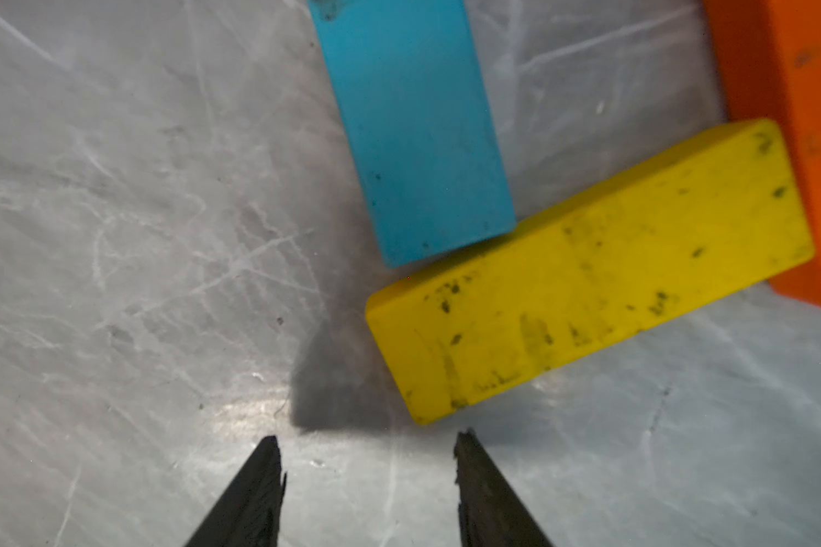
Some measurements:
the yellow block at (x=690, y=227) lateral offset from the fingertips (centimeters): 7 to the right
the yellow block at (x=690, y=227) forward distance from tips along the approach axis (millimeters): 9
